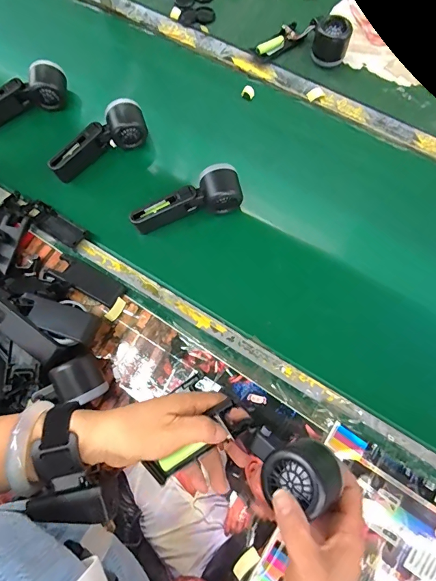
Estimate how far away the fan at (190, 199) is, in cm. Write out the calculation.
Edge pixels: (129, 216), (241, 187)
Real size ≈ 17.3 cm
Apparent size = √((241 − 129)² + (216 − 187)²) = 116 px
Focal length ≈ 380 px
Depth = focal length × real size / apparent size = 380 × 17.3 / 116 = 56.7 cm
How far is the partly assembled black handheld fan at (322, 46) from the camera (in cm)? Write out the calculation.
Edge pixels: (254, 46), (344, 57)
Real size ≈ 15.4 cm
Apparent size = √((344 − 254)² + (57 − 46)²) = 91 px
Depth = focal length × real size / apparent size = 380 × 15.4 / 91 = 64.3 cm
